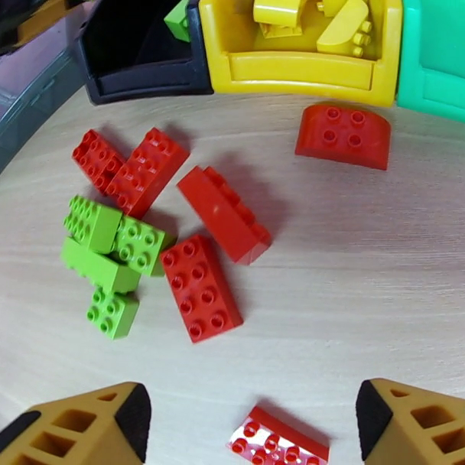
1. Would a leftward move of the gripper carry it toward the lone red brick at (281,441)? Reply YES or NO.
NO
2. Which way does the curved red brick at (344,136) have to go in the picture to reach the lone red brick at (281,441)? Up or down?
down
3. which way do i move the gripper sideways to get away from the curved red brick at (344,136)?
left
4. Picture the gripper moving 10 centimeters forward the way it points: would its fingertips end up past the curved red brick at (344,136)? Reply YES or NO.
NO
